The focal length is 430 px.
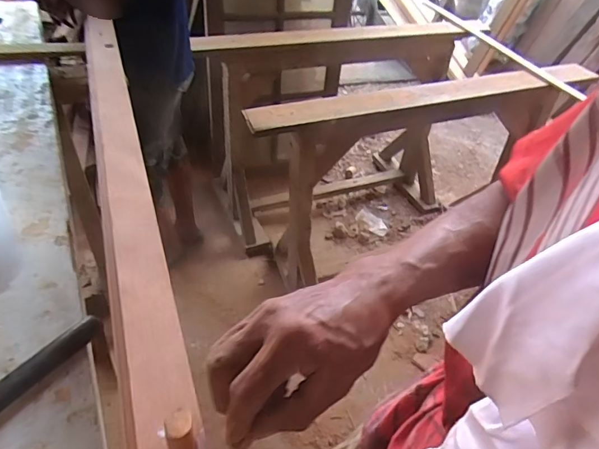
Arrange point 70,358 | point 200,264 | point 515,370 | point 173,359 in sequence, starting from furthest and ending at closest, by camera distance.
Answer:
point 200,264
point 70,358
point 173,359
point 515,370

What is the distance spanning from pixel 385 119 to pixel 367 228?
0.800m

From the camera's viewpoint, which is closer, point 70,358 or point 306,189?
point 70,358

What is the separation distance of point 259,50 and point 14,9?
687 mm

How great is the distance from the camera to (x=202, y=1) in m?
2.035

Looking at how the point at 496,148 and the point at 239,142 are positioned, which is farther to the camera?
the point at 496,148

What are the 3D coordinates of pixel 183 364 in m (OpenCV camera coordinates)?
(-0.093, 0.112, 0.350)

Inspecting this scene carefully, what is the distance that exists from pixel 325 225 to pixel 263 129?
0.909 metres

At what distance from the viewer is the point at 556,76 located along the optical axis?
1.355 m

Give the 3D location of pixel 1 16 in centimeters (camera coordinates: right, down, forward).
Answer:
(-78.2, -54.7, 114.7)

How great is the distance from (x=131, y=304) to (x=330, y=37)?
132.4 cm

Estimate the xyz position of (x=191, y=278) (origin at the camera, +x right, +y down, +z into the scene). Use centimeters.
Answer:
(-41.0, 20.4, 165.9)

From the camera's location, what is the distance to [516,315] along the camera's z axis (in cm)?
14.8

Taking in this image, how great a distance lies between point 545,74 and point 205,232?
132.6 centimetres

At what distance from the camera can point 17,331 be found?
18.99 inches

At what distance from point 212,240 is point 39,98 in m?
0.977

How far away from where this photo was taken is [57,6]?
98.6 cm

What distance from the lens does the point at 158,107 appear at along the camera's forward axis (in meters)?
1.226

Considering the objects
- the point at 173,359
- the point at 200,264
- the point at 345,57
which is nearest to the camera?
the point at 173,359

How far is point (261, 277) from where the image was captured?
1682 millimetres

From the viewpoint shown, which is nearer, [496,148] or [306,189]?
[306,189]

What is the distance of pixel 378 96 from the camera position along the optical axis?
1185 mm

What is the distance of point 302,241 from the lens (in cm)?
140.3
